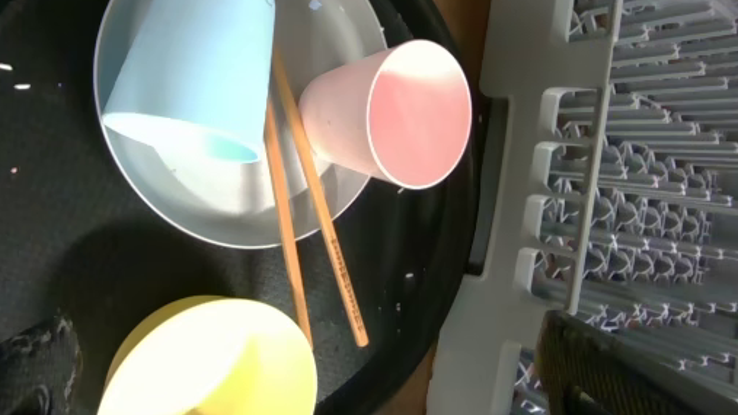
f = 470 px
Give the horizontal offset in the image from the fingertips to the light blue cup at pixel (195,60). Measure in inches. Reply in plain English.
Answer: Roughly 1.9 in left for the light blue cup at pixel (195,60).
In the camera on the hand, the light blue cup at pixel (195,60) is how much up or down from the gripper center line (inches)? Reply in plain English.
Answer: Approximately 1.0 in up.
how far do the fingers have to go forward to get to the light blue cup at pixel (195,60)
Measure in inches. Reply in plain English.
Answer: Something like 5.3 in.
